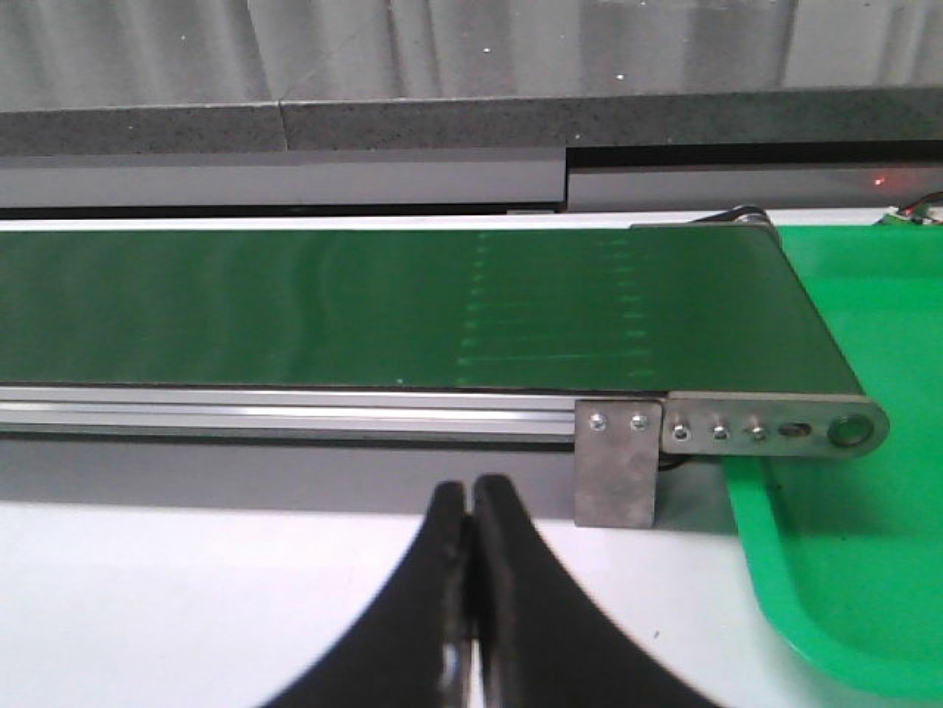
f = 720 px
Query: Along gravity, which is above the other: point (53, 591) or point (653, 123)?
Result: Point (653, 123)
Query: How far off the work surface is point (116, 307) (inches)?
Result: 2.8 in
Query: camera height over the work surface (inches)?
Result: 9.8 in
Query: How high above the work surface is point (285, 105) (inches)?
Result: 3.8 in
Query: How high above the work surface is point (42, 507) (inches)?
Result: 0.0 in
